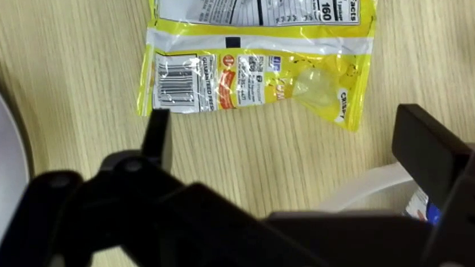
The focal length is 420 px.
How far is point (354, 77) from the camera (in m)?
0.274
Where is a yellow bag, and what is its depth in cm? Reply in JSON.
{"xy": [261, 41], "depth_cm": 27.0}
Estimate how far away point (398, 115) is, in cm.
15.8
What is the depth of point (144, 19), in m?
0.318
